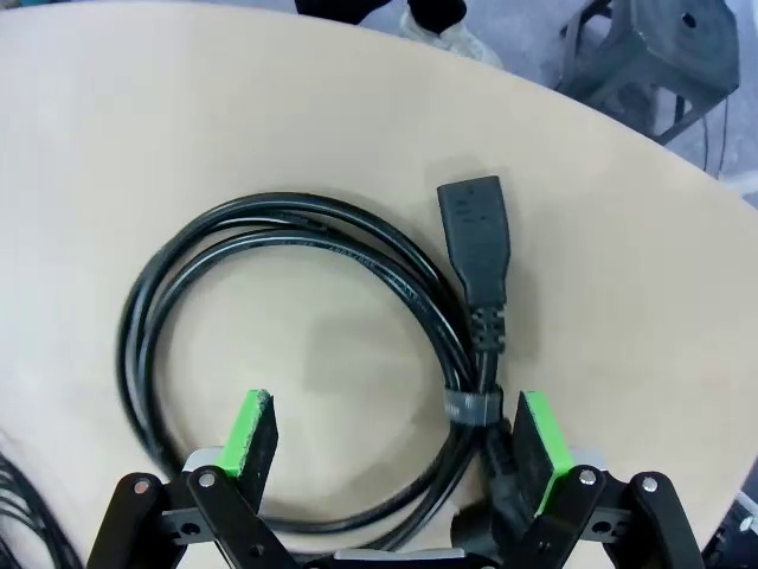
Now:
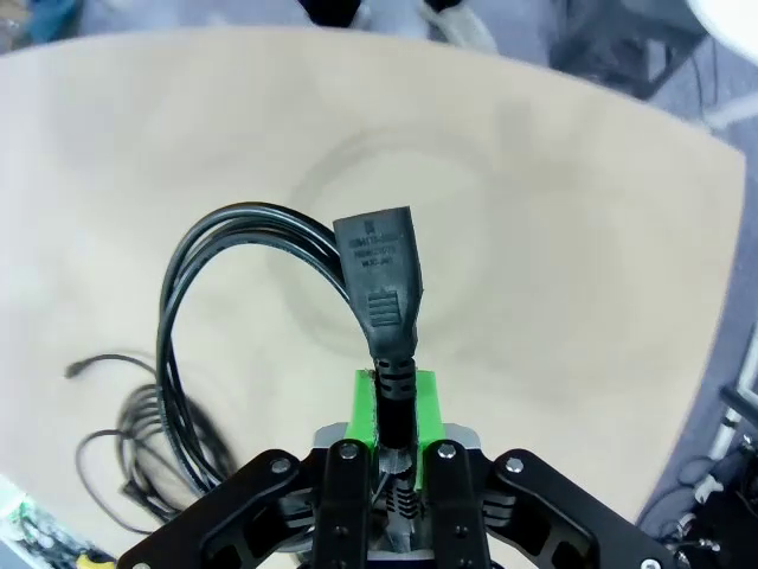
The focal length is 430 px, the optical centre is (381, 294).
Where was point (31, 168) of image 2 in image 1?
out of view
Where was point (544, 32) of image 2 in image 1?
[549, 68]
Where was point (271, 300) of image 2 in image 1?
[104, 396]
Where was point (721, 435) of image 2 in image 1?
hidden
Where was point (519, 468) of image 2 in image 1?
on the gripper
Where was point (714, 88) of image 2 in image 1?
[722, 150]
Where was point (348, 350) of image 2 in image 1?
hidden
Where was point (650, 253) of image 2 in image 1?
[673, 407]
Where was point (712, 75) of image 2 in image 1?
[721, 137]
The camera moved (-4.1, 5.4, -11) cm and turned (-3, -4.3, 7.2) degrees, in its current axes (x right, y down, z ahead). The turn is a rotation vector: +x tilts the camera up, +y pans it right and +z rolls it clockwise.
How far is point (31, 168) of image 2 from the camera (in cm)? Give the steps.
Same point in image 1: out of view, so can't triangulate
Depth ≈ 32.3 cm
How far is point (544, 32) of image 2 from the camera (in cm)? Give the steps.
Same point in image 1: (549, 68)
Lens distortion: too large to triangulate
Depth ≈ 96.5 cm
